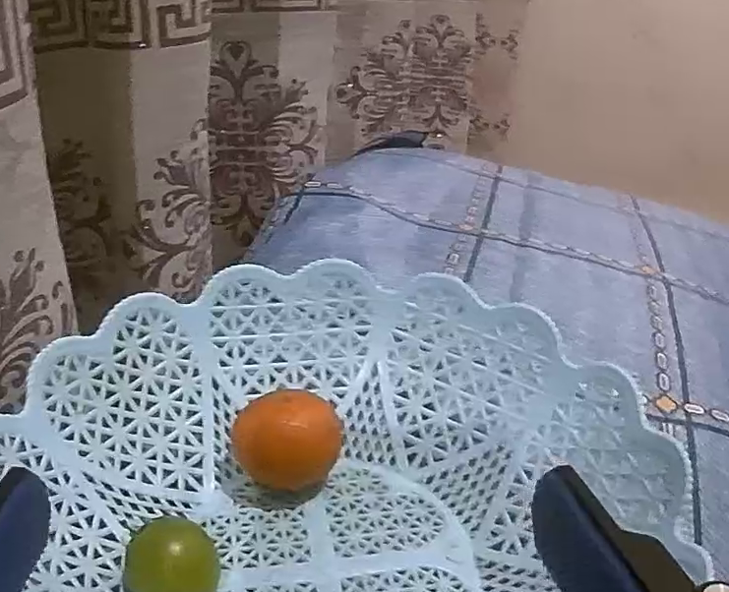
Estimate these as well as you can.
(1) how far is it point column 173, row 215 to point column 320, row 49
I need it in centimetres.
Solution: 20.5cm.
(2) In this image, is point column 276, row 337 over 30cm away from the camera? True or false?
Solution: False.
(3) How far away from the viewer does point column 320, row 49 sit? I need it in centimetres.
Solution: 40.7cm.
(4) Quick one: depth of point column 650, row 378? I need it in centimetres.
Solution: 28.7cm.
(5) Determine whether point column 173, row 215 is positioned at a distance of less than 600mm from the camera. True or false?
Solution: True.
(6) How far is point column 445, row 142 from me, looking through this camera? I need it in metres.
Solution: 0.732m.
